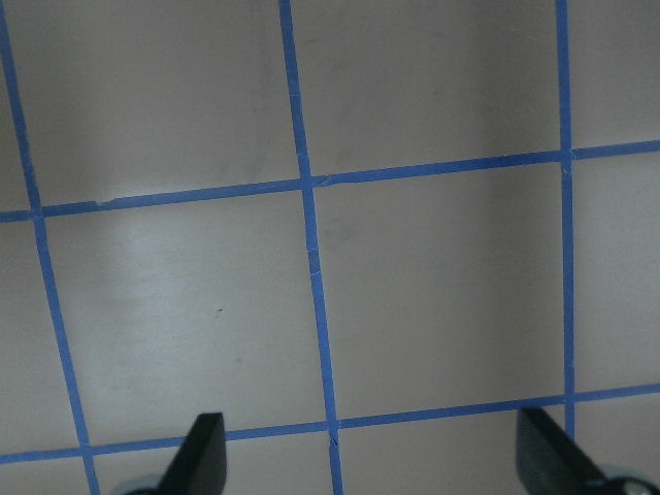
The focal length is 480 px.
Find the distance between the surface at (604, 265) and the camera. (Unit: inches) Leave out the unit.
=> 18.1
Find the distance between the surface at (188, 286) and the camera. (Unit: inches) Leave out the unit.
=> 17.8
Find the distance between the surface at (564, 180) and the camera. (Unit: inches) Leave out the unit.
=> 17.5
Find the distance between the surface at (20, 197) and the camera. (Unit: inches) Leave out the unit.
=> 17.1
Find the distance between the surface at (434, 391) and the camera. (Unit: inches) Leave out the unit.
=> 18.8
Find the distance between the surface at (571, 266) and the camera. (Unit: inches) Leave out the unit.
=> 18.0
How much distance lies between the surface at (434, 391) and the surface at (188, 286), point to point in inches? Leave out the unit.
=> 10.3
